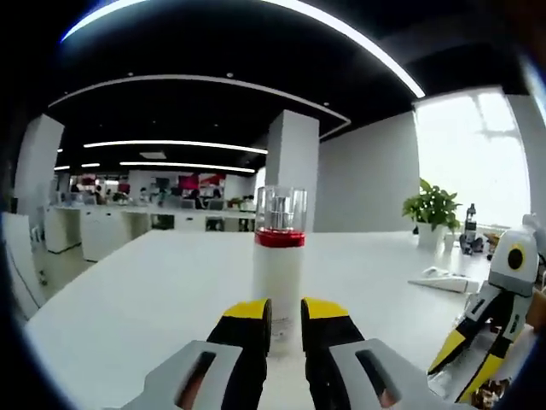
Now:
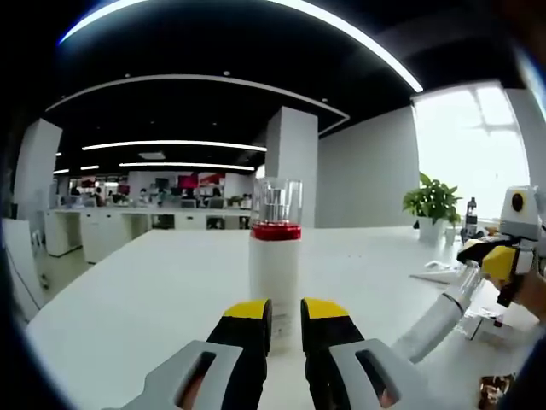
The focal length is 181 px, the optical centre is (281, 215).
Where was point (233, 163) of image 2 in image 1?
[233, 165]
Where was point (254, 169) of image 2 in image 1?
[255, 171]
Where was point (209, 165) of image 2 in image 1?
[209, 166]
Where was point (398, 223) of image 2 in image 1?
[398, 228]
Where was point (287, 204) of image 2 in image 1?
[291, 212]
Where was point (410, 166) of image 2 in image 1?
[411, 172]
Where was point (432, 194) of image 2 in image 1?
[432, 200]
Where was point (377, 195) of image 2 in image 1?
[377, 200]
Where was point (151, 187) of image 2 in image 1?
[151, 186]
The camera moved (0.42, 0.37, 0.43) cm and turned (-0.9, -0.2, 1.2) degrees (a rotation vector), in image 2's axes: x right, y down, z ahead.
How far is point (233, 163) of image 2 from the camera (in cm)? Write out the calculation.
Same point in image 1: (233, 165)
Lens distortion: small
With the camera's turn undone = (233, 165) rotated by (0.9, 0.2, -1.2) degrees = (232, 163)
Parallax in x = 232 − 233 = -1 px, too small to triangulate
Depth by eye ≈ 506.5 cm
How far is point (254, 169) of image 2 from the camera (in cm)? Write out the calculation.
Same point in image 1: (255, 171)
Lens distortion: small
With the camera's turn undone = (255, 171) rotated by (0.9, 0.2, -1.2) degrees = (255, 169)
Parallax in x = 255 − 254 = 1 px, too small to triangulate
Depth by eye ≈ 518.3 cm
